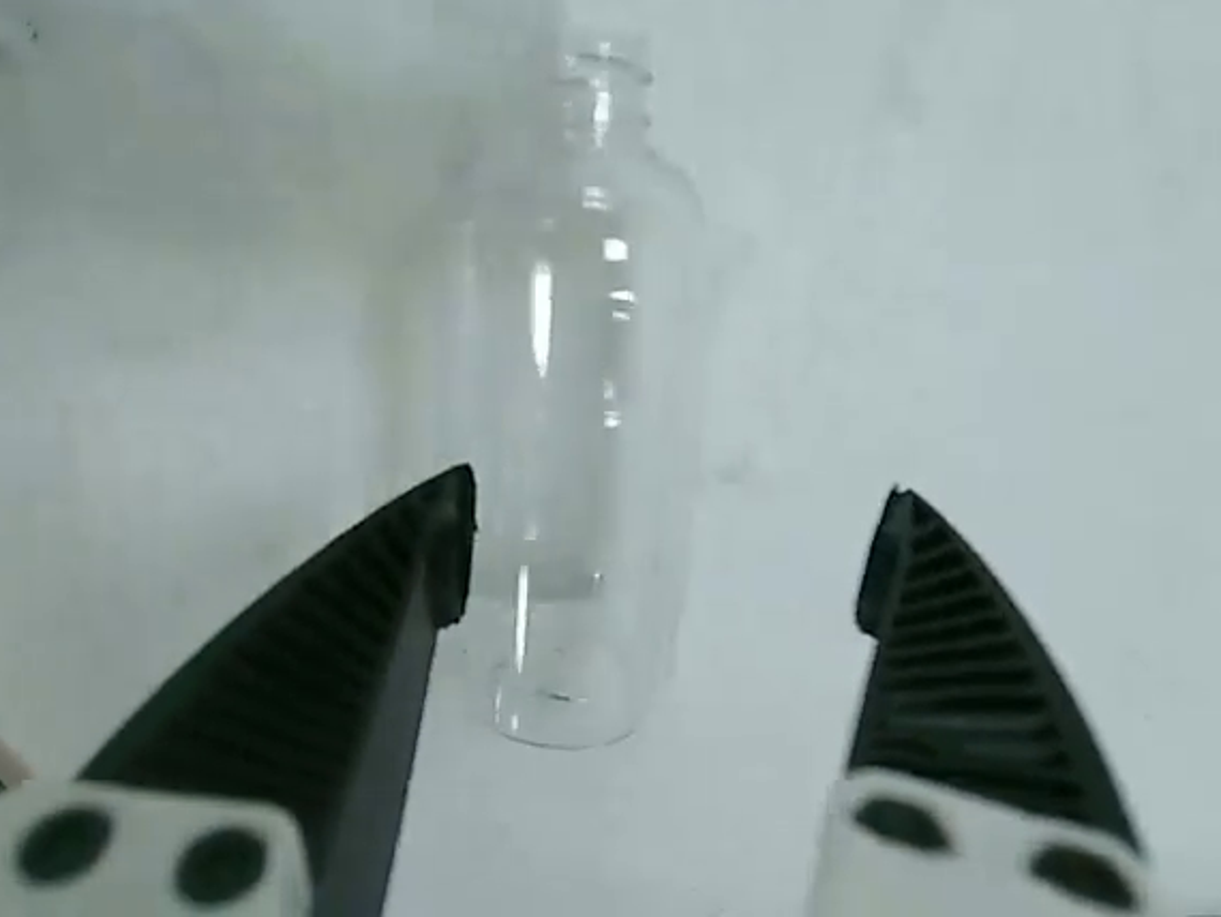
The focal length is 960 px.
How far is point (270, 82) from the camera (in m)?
0.154
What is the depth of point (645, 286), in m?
0.170
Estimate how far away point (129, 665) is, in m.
0.191
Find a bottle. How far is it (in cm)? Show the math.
Pixel: (570, 380)
Edge pixels: (547, 744), (591, 34)
Size in pixels = √((591 - 547)² + (744 - 34)²) = 711 px
True size ≈ 13.9 cm
Depth = focal length × true size / size in pixels = 960 × 13.9 / 711 = 18.8 cm
